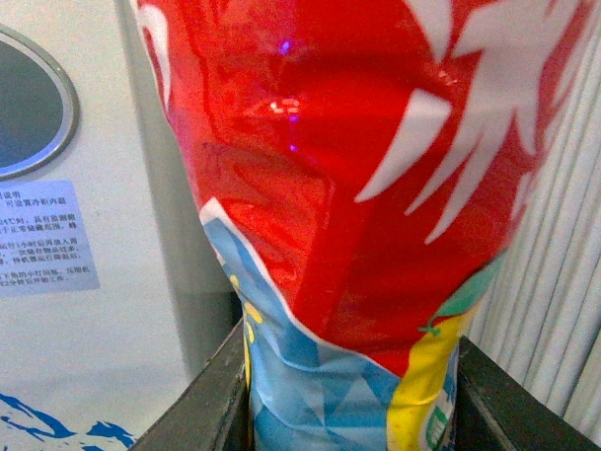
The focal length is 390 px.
please estimate depth for the spot at pixel [231, 349]
Answer in millimeters. No need to be exact.

81 millimetres

Between the spot at pixel [574, 415] and the spot at pixel [131, 99], which is further from where the shot was taken?

The spot at pixel [574, 415]

Would you say the spot at pixel [287, 268] or the spot at pixel [93, 222] is farther from the camera?

The spot at pixel [93, 222]

Depth of the spot at pixel [284, 364] from the viewer? Answer in millimeters. No need to be exact.

63 millimetres

